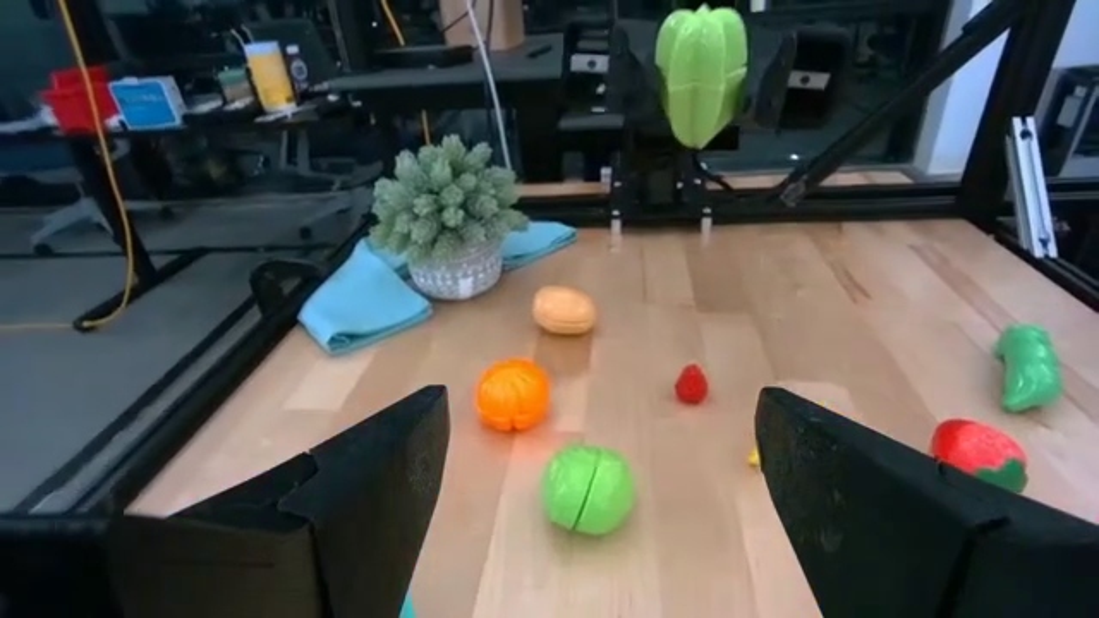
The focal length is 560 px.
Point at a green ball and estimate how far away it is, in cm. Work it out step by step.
Location: (589, 478)
Opposite edges: (541, 486), (634, 494)
Size in pixels = √((634 − 541)² + (494 − 486)²) = 93 px
Physical size ≈ 5.0 cm
Depth = focal length × physical size / size in pixels = 560 × 5.0 / 93 = 30.1 cm
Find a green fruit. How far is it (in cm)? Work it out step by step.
Location: (704, 35)
Opposite edges: (661, 77), (746, 77)
Size in pixels = 746 − 661 = 85 px
Physical size ≈ 4.8 cm
Depth = focal length × physical size / size in pixels = 560 × 4.8 / 85 = 31.6 cm
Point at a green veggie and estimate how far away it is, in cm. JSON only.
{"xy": [1024, 345], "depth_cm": 38.0}
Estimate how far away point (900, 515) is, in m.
0.067
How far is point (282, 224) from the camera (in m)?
3.151
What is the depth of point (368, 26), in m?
1.020
